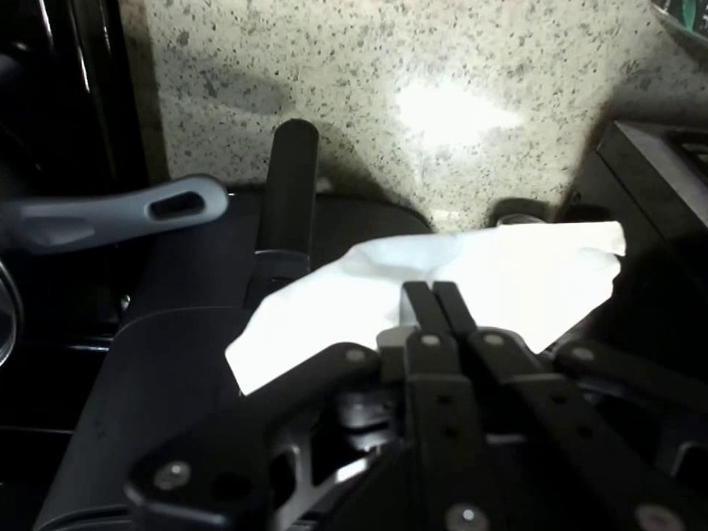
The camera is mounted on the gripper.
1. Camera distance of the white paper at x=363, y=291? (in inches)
7.0 inches
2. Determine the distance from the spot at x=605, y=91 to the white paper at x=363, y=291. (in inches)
13.1 inches
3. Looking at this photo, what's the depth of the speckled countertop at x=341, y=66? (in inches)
15.9 inches
